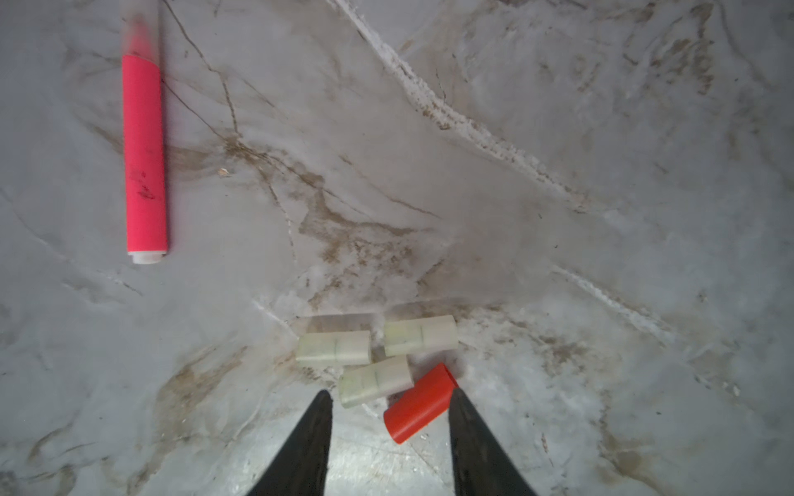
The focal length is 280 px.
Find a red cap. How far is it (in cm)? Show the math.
Location: (423, 404)
Edge pixels: (388, 430), (454, 378)
Apparent size = sqrt((454 - 388)^2 + (430 - 378)^2) = 84 px
Physical size ≈ 3.9 cm
Distance from the camera = focal length * physical size / apparent size = 280 * 3.9 / 84 = 13.0 cm
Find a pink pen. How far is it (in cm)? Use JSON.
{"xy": [144, 168], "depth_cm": 14.1}
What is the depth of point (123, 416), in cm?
15.2
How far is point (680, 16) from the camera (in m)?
0.143
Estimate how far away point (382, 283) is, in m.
0.147
